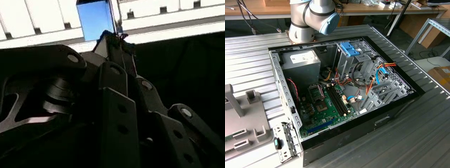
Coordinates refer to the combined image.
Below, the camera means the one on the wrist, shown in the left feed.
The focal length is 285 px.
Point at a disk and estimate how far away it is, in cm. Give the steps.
Location: (95, 19)
Edge pixels: (80, 23), (111, 17)
Size in pixels = √((111 - 80)² + (23 - 17)²) = 32 px
Physical size ≈ 2.0 cm
Distance = focal length × physical size / size in pixels = 285 × 2.0 / 32 = 17.8 cm
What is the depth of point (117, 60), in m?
0.139
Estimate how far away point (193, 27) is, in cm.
34.6
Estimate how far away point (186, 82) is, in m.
1.358
